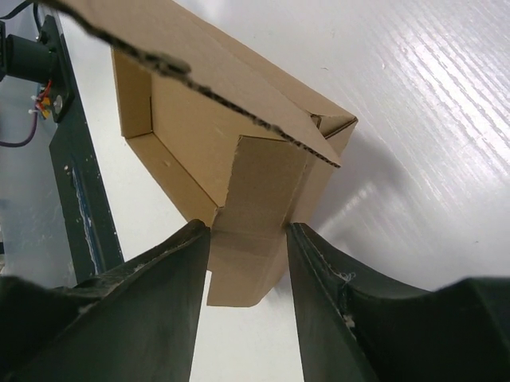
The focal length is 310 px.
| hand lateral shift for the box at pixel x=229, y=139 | left 1.3 cm |
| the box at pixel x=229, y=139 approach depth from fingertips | 6.9 cm |
